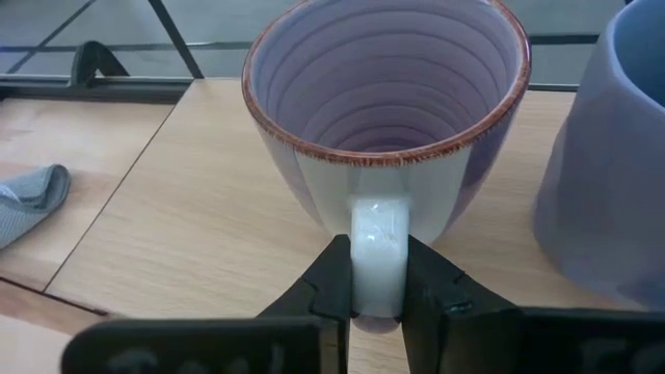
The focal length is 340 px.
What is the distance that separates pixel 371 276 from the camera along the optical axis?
0.283 ft

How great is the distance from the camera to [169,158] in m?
0.248

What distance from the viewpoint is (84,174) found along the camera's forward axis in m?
0.322

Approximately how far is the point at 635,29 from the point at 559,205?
2.50 inches

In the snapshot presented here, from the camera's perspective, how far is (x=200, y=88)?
11.43 inches

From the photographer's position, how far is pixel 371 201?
9.4 cm

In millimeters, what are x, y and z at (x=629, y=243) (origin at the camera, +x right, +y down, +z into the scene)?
(92, 17, 104)

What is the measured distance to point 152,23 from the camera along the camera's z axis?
2423mm

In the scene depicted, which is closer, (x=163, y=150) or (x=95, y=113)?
(x=163, y=150)

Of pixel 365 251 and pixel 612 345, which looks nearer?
pixel 612 345

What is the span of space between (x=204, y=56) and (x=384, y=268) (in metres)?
2.307

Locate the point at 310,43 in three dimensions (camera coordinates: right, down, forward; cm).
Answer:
(-0.9, -5.5, 12.8)

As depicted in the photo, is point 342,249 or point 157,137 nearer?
point 342,249

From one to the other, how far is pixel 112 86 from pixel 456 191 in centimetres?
41.3

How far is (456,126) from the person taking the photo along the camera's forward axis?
0.140 meters

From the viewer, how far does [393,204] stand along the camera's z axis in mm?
93

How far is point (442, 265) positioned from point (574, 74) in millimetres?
1754
